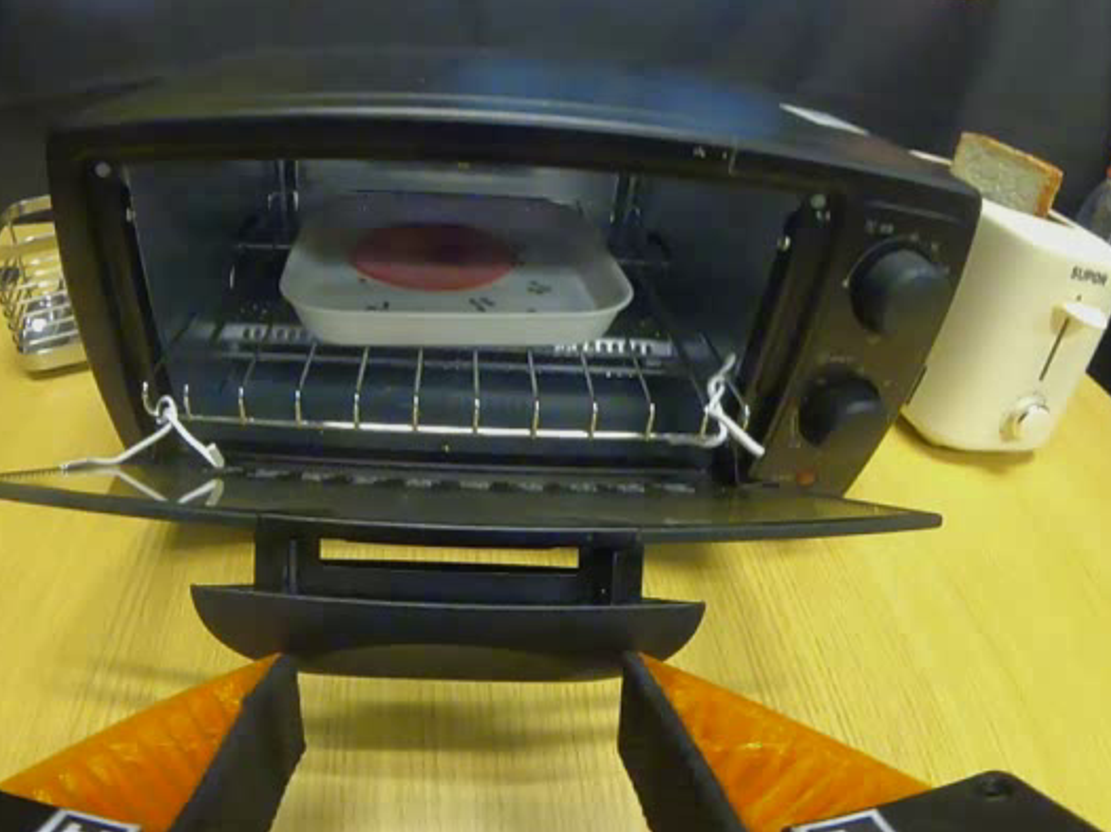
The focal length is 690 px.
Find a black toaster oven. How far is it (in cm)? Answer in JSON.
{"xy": [482, 425], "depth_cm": 25.7}
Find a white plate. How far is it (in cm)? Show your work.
Location: (556, 298)
Endpoints: (284, 268), (624, 272)
Size in pixels = √((624 - 284)² + (272 - 268)²) = 340 px
Actual size ≈ 15.0 cm
Distance = focal length × actual size / size in pixels = 690 × 15.0 / 340 = 30.4 cm
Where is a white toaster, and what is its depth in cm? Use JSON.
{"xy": [1044, 271], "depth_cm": 26.7}
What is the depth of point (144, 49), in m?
0.540
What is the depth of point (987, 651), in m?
0.222
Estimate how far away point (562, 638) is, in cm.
14.3
